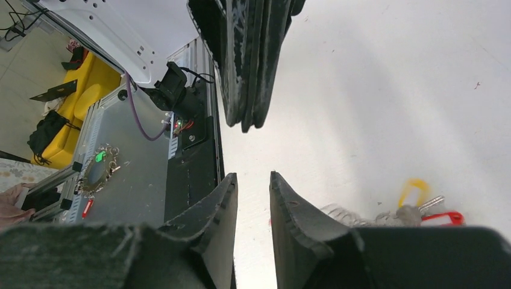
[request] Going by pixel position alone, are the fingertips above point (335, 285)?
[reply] Yes.
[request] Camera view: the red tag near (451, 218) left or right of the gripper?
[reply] My answer: right.
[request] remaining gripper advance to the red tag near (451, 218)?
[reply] About 42 mm, forward only.
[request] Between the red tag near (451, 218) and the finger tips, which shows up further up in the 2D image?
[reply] The finger tips are further up in the 2D image.
